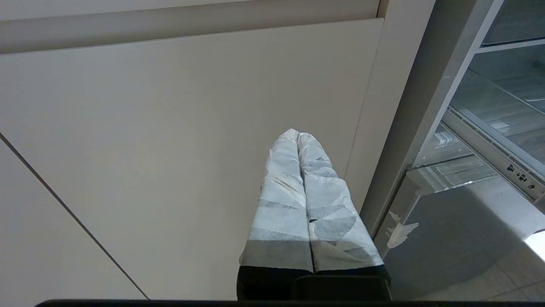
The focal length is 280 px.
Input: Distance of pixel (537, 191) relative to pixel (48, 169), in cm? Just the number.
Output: 67.2
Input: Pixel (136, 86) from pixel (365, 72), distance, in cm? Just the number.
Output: 30.2
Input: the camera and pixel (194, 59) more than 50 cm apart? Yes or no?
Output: no
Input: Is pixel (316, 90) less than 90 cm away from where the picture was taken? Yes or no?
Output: yes
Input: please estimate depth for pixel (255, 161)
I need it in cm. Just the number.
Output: 45.1
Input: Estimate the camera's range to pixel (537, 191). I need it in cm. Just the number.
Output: 39.3
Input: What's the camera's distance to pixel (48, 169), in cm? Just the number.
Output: 35.7
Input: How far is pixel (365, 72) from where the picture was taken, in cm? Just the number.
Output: 39.6
